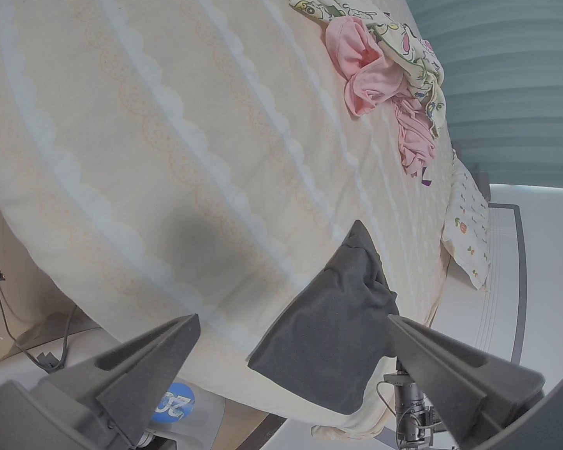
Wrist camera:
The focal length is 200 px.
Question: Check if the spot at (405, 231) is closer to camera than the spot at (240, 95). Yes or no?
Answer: no

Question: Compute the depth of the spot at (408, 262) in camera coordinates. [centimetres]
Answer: approx. 43.8cm

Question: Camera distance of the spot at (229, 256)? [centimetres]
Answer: approx. 15.4cm

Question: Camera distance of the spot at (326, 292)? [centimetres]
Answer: approx. 19.8cm

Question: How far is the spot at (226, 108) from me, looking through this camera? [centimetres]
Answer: approx. 14.1cm

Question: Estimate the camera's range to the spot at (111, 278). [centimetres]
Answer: approx. 10.2cm

